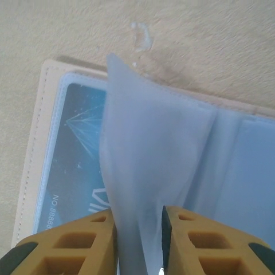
Q: Along the line the hand is pointing, how far ahead of the fingertips does the blue credit card at pixel (77,155) lie? Round it.
A: 3 centimeters
Q: In this wrist-cam shot, is the card holder at pixel (39,131) on the left or the right side of the fingers?
A: left
Q: Please state the horizontal and vertical adjustment that aligns the gripper's axis with the pale blue inner sleeve at pixel (148,149). Round it.
A: right: 0 centimeters; up: 2 centimeters
